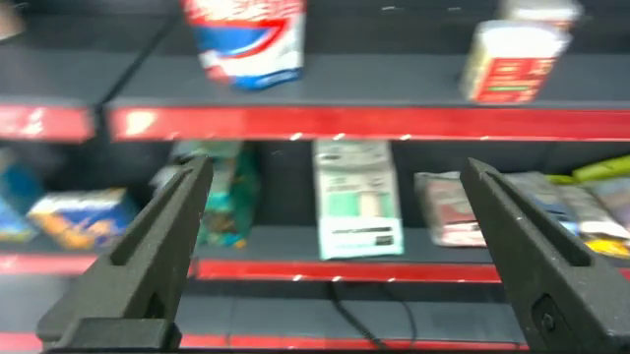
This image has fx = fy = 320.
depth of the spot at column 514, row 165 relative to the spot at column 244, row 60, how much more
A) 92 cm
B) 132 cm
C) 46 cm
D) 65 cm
C
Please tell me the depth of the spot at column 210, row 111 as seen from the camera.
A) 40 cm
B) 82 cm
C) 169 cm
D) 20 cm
A
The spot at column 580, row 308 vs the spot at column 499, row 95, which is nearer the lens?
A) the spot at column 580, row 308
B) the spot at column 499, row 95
A
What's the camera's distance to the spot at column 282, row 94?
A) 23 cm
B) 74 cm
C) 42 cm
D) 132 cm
C
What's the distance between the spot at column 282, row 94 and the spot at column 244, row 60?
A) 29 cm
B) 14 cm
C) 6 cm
C
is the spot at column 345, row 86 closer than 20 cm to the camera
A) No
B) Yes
A
